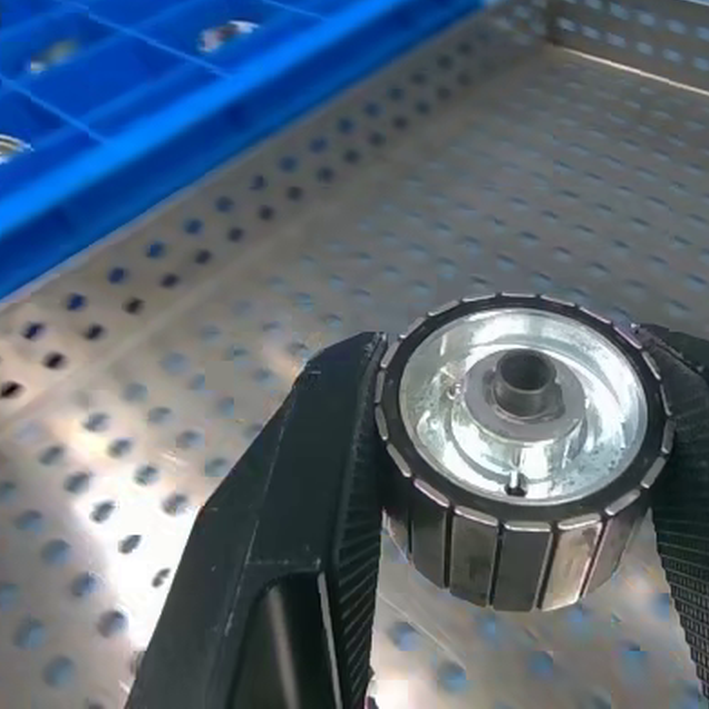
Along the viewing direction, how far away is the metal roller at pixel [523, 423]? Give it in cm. 8 cm
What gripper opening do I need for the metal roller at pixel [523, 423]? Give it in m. 0.03 m
